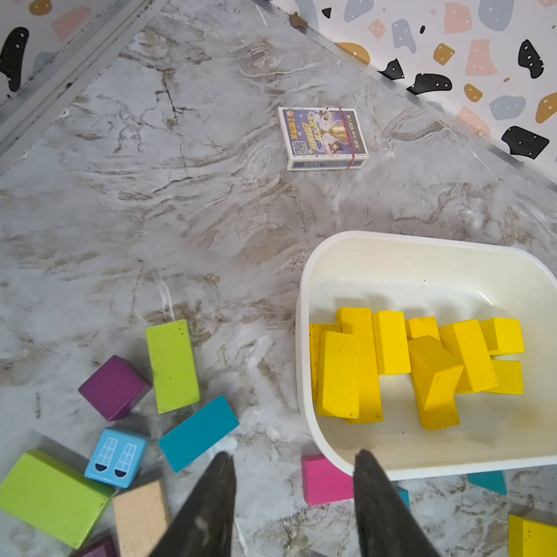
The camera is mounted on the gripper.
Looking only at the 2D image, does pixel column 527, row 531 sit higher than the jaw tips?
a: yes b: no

b: no

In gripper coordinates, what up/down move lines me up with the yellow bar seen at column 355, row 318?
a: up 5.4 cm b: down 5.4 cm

b: down 5.4 cm

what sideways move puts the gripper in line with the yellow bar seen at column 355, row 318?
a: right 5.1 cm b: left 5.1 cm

a: right 5.1 cm

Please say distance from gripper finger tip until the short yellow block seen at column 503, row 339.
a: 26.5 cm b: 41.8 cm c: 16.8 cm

a: 26.5 cm

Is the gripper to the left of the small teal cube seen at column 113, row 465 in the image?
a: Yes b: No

b: No

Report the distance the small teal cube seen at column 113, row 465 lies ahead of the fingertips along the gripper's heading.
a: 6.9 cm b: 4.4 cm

a: 6.9 cm

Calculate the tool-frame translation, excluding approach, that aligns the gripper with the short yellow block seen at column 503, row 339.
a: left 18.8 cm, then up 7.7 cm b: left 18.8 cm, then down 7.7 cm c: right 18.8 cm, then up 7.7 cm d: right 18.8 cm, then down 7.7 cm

d: right 18.8 cm, then down 7.7 cm

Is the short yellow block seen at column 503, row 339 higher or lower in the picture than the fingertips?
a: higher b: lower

a: higher

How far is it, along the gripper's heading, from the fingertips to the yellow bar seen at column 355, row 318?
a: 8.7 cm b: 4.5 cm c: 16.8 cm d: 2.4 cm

c: 16.8 cm

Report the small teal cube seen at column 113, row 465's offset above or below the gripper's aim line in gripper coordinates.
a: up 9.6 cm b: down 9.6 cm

b: down 9.6 cm

